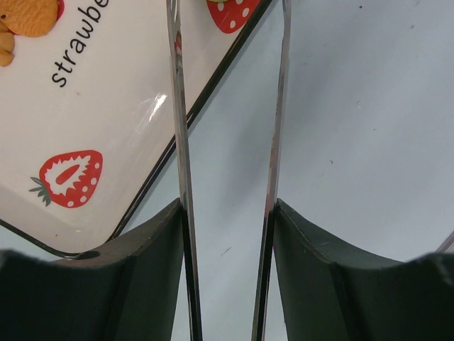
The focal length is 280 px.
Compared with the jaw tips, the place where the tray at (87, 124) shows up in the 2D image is higher.
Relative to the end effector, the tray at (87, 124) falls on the left.
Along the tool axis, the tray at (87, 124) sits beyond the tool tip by 8.9cm.
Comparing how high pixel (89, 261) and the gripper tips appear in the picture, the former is lower.
